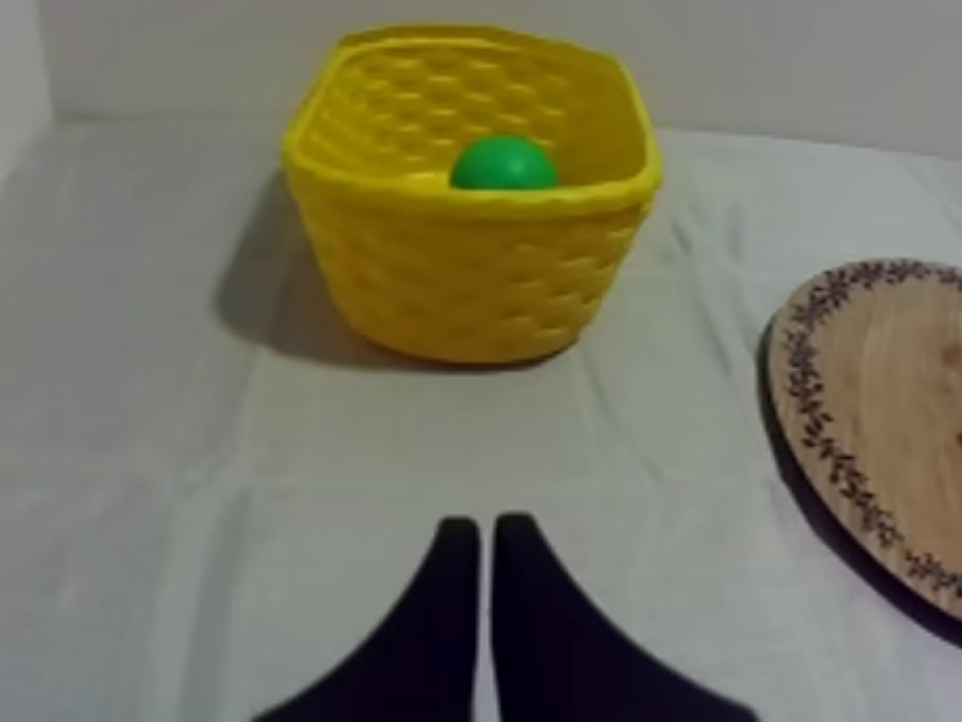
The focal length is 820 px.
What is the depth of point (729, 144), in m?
0.651
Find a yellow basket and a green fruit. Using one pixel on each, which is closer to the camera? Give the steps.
Yellow basket: pixel (470, 272), depth ~ 38.0 cm
Green fruit: pixel (504, 163), depth ~ 47.6 cm
Compare the depths: 38.0 < 47.6
Answer: yellow basket
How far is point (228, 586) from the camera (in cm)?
31.3
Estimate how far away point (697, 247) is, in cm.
52.4
